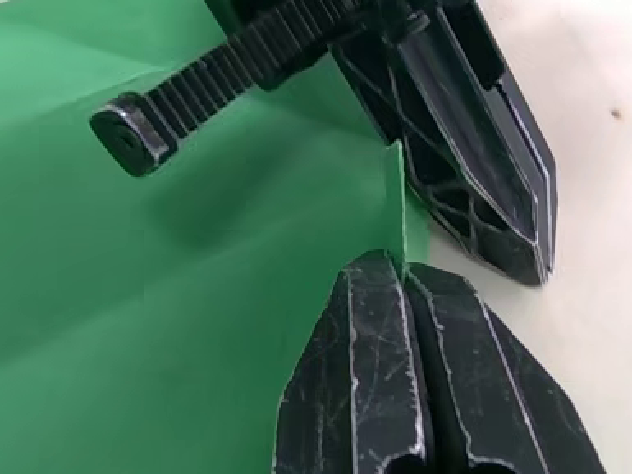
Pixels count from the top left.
depth reading for the spot at pixel (71, 66) ... 0.135 m
camera proximity the spot at pixel (417, 420) vs the spot at pixel (427, 68) ... the spot at pixel (417, 420)
estimated depth of the spot at pixel (585, 82) ... 0.201 m
distance between the spot at pixel (58, 0) and the spot at pixel (417, 420) ... 0.130 m
